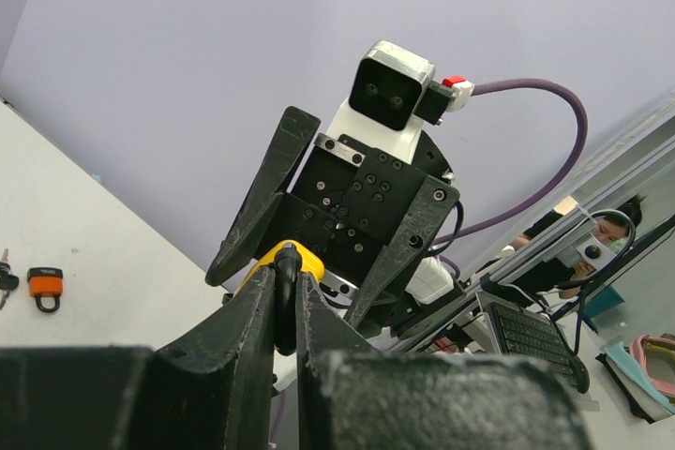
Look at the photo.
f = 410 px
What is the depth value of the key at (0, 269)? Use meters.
I'd estimate 0.591 m.
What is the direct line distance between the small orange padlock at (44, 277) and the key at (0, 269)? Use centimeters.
I get 5.8 cm.
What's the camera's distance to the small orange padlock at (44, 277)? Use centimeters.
61.0 cm from the camera.
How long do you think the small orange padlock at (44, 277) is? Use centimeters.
Approximately 6.8 cm.
